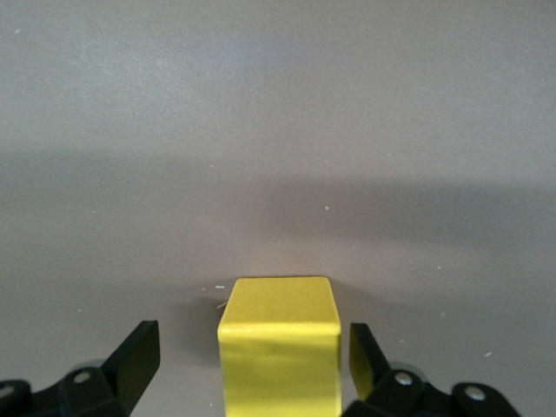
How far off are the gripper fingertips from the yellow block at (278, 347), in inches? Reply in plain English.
Straight-line range from the fingertips to the yellow block at (278, 347): 1.2 in.
